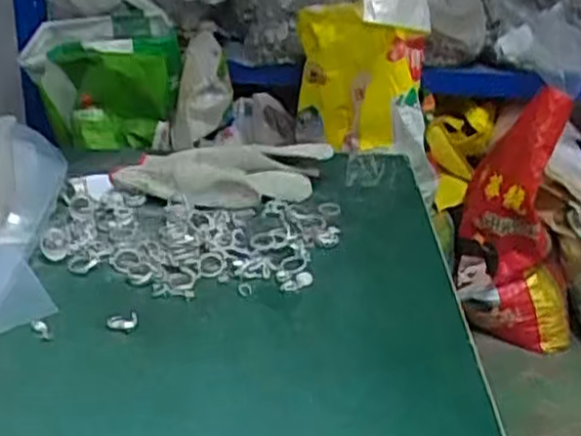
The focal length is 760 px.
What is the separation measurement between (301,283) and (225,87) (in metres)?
1.13

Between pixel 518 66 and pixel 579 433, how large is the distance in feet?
2.72

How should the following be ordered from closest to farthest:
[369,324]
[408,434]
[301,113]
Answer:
[408,434] → [369,324] → [301,113]

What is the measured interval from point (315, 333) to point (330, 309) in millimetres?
35

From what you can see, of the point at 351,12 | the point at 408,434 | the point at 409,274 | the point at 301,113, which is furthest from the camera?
the point at 301,113

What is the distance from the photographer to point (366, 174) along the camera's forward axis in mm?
771

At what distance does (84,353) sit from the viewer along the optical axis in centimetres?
49.5

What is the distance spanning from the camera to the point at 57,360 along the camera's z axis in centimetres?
48.7

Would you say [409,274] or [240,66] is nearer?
[409,274]

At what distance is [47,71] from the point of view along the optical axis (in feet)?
5.49

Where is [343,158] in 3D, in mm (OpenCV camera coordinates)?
(54, -60, 779)

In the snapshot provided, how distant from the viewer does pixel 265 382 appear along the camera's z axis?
1.563 ft

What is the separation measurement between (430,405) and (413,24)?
1.29m

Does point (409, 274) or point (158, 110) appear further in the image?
point (158, 110)

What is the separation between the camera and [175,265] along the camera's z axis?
59.3cm

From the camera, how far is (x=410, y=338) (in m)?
0.53

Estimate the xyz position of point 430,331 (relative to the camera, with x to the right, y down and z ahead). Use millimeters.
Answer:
(98, 80, 536)

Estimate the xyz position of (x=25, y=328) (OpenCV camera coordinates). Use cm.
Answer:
(-18.1, 7.6, 51.2)

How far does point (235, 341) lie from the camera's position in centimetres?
51.4

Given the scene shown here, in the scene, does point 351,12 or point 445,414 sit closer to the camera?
point 445,414

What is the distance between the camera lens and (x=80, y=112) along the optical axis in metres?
1.70

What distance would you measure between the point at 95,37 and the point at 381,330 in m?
1.33

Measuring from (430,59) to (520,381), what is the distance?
0.75 m
